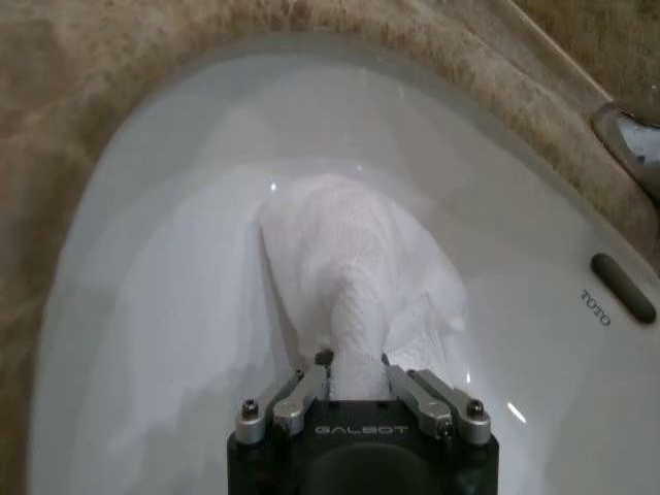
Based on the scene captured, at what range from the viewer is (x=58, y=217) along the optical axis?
0.11 metres

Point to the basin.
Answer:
[186,310]

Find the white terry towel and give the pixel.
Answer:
(356,272)

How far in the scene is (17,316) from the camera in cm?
9.2

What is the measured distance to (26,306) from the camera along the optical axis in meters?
0.09
